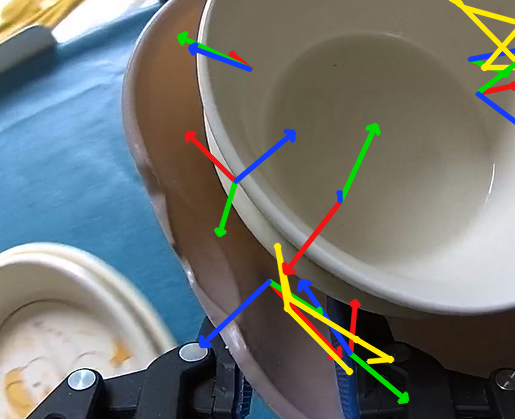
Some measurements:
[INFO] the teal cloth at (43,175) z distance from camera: 257 mm.
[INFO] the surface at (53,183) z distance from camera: 254 mm.
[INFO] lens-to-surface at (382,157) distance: 119 mm.
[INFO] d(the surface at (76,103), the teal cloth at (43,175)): 68 mm.
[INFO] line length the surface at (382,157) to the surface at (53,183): 242 mm.
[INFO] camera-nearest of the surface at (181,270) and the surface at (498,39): The surface at (498,39).
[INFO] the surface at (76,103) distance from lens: 279 mm.
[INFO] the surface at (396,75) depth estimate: 120 mm.
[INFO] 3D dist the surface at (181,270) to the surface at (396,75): 169 mm.
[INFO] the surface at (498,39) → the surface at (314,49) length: 67 mm.
